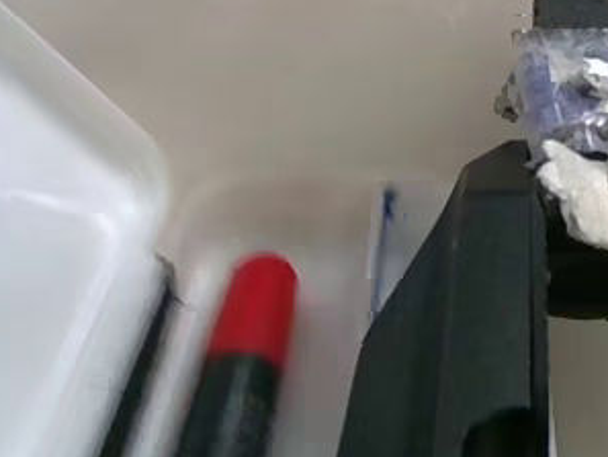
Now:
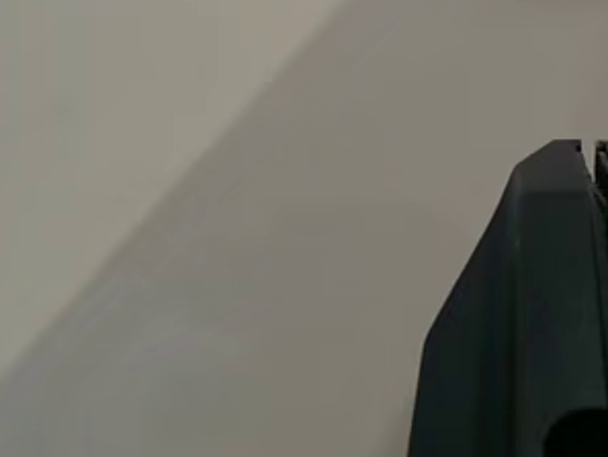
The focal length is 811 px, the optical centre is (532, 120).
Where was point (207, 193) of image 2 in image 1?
out of view
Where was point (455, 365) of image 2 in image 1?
on the gripper
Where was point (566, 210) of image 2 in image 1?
on the gripper
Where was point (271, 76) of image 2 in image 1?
out of view
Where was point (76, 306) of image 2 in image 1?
out of view
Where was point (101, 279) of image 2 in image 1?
out of view
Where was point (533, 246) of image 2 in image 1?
on the gripper
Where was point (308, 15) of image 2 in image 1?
out of view
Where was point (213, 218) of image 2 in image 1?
out of view
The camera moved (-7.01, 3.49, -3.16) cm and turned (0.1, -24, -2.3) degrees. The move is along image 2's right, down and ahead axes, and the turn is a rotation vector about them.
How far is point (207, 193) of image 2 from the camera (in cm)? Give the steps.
Match in image 1: out of view, so can't triangulate
Depth ≈ 29.6 cm
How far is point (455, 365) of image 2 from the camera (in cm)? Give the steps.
Match in image 1: it moves with the camera, so can't triangulate
Depth ≈ 6.5 cm
